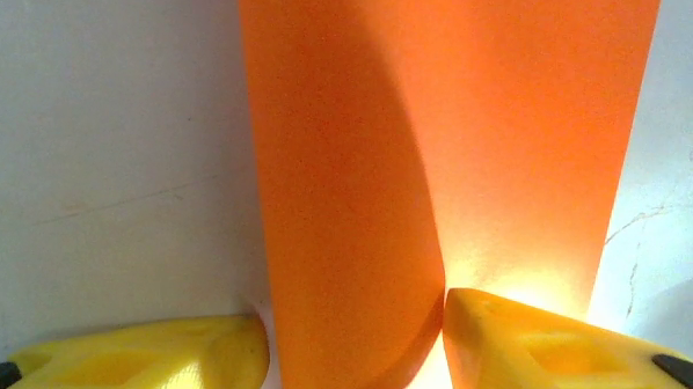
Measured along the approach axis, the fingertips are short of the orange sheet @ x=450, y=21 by 0.2 inches.
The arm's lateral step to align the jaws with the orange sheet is 0.7 inches to the right.
